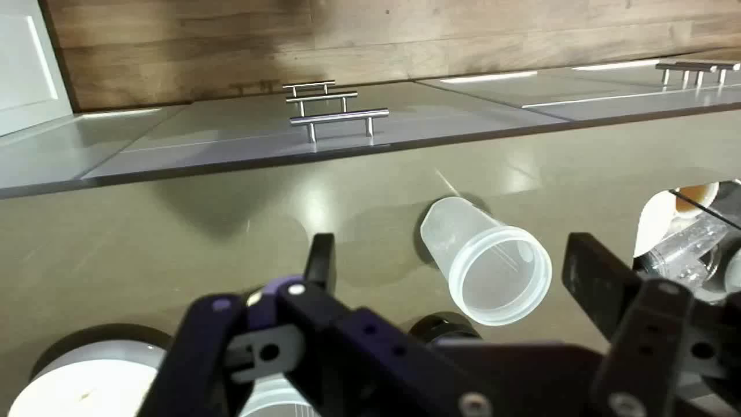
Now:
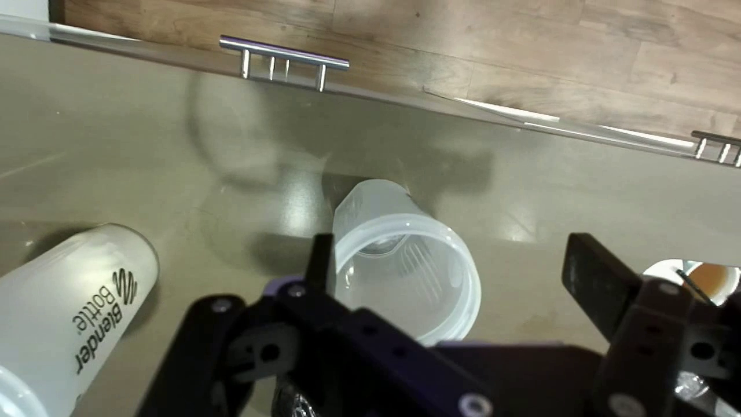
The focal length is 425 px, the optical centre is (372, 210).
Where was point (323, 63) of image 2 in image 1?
[369, 116]
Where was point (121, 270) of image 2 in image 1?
hidden
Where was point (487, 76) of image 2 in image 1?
[462, 49]
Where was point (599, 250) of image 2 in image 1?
on the gripper
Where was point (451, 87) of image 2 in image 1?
[432, 67]
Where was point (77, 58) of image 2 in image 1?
[228, 178]
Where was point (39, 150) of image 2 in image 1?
[214, 246]
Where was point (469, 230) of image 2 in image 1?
[514, 214]
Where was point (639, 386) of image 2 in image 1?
on the gripper
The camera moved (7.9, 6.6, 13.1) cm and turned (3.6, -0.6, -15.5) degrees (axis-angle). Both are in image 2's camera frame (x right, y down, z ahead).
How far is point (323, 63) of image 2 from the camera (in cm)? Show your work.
Same point in image 1: (369, 116)
Lens distortion: small
Without the rotation = (369, 116) rotated by (-3.6, 0.6, 15.5) degrees = (395, 146)
Shift in y = 146 − 63 = 83 px
Pixels from centre = 146 − 210 = -64 px
Depth = (focal length × move down − pixels from centre × move ahead) ÷ shift = (425 × 6.6 − (-64) × 13.1) ÷ 83 = (2805 − (-838.4)) ÷ 83 = 3643.4 ÷ 83 = 43.9 cm
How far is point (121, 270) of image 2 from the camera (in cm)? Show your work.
Same point in image 1: hidden, so can't triangulate
Estimated depth ≈ 29.4 cm
